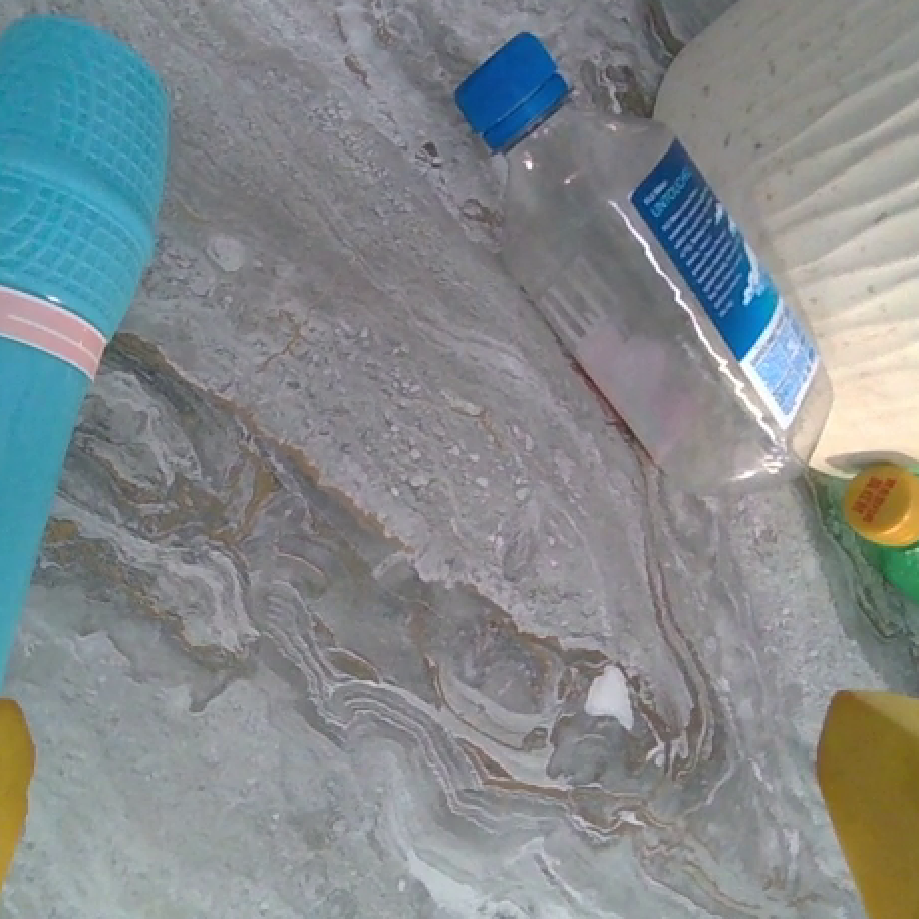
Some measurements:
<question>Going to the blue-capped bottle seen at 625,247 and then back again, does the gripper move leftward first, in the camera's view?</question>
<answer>No.</answer>
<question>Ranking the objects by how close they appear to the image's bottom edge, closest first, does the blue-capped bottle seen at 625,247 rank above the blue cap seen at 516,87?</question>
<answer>Yes.</answer>
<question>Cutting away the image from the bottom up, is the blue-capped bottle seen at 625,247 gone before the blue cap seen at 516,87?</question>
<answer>Yes.</answer>
